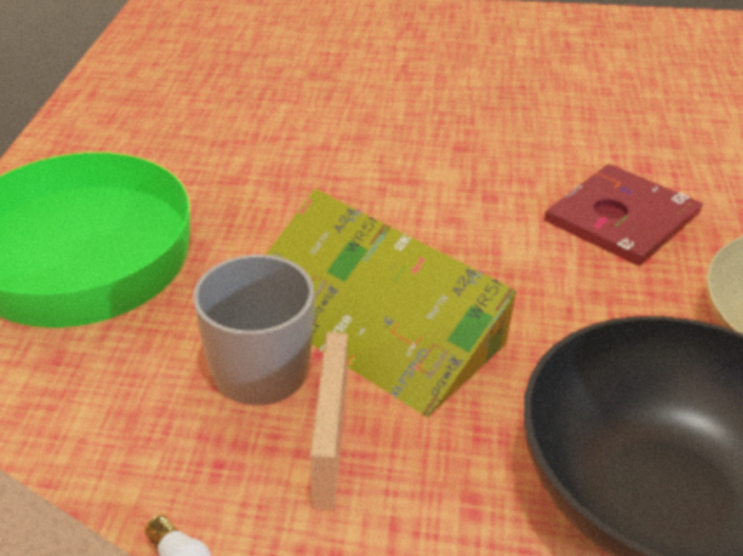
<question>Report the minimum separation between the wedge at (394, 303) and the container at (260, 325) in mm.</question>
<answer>about 7 mm</answer>
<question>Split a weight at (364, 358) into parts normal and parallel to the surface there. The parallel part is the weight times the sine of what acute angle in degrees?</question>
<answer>about 29 deg</answer>
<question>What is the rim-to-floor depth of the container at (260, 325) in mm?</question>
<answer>about 50 mm</answer>
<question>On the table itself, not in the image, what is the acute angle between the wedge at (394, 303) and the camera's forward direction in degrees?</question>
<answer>about 52 deg</answer>
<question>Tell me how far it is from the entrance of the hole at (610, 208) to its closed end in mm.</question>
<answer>about 5 mm</answer>
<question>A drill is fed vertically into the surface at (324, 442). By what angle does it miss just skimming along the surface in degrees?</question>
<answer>about 89 deg</answer>
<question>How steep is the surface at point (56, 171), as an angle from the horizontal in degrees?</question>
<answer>about 84 deg</answer>
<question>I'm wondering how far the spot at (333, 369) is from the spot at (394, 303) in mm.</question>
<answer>about 77 mm</answer>
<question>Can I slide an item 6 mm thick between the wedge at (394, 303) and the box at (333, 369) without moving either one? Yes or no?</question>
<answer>yes</answer>
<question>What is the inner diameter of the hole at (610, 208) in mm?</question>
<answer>about 21 mm</answer>
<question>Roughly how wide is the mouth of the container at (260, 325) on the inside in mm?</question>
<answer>about 54 mm</answer>
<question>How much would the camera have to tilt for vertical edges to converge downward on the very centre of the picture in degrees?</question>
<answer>about 50 deg</answer>
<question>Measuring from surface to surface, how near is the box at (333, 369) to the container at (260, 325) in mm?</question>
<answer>about 8 mm</answer>
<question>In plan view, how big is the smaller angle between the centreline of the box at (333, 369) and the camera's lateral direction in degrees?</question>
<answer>about 87 deg</answer>
